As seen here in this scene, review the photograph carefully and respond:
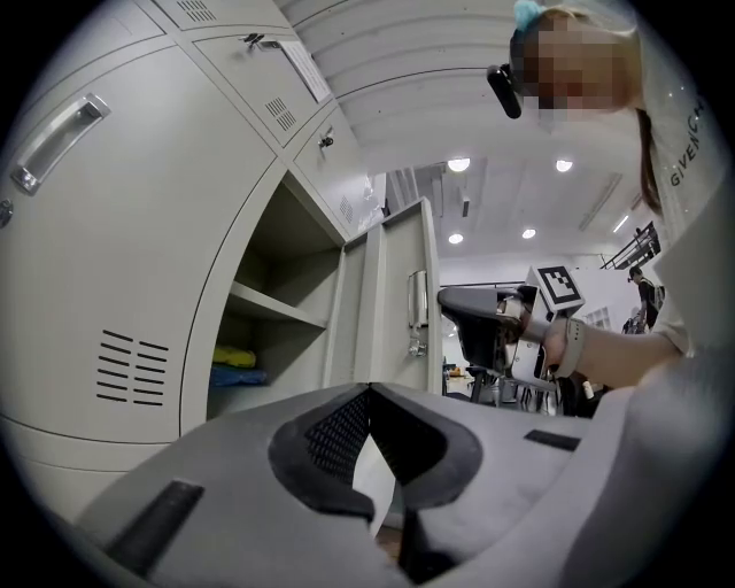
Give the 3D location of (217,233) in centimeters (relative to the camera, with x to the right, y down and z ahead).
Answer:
(-17.9, -7.2, 16.0)

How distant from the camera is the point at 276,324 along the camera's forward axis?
53.0 cm

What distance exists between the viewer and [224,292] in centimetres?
17.1

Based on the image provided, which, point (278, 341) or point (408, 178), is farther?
point (408, 178)

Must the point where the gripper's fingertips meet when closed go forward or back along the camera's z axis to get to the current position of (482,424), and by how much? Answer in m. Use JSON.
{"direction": "back", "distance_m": 0.061}

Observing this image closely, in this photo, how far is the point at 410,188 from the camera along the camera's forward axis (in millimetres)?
4187

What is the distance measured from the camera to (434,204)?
4837mm

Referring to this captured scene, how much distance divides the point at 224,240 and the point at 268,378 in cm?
46.9

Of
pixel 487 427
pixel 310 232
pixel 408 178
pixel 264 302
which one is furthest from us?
pixel 408 178

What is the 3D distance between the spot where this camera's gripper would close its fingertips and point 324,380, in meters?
0.297

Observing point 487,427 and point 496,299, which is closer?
point 487,427

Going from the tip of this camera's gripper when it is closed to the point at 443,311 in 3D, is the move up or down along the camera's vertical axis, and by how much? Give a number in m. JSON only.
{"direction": "up", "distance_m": 0.028}

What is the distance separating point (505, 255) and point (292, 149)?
8.020 metres

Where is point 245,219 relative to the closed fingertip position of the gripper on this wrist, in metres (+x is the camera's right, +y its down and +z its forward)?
(-0.176, -0.154, 0.085)

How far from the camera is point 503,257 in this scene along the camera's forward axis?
5828 millimetres

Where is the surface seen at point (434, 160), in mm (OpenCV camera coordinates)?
(581, -1190, 1255)

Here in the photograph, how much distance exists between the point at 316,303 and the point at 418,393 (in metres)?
0.440

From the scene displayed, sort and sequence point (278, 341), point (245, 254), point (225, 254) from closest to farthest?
point (225, 254)
point (278, 341)
point (245, 254)

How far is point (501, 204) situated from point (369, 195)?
5.635 meters

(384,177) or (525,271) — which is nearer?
(384,177)

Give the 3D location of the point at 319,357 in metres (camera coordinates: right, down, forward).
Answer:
(-0.128, 0.166, 0.425)

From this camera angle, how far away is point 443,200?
4.601 meters

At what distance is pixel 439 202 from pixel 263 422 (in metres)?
5.888

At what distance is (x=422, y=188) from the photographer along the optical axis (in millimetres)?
4452

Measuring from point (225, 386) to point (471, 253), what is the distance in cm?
772.6

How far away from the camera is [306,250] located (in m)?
0.545

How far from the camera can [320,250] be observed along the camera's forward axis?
53.9 cm
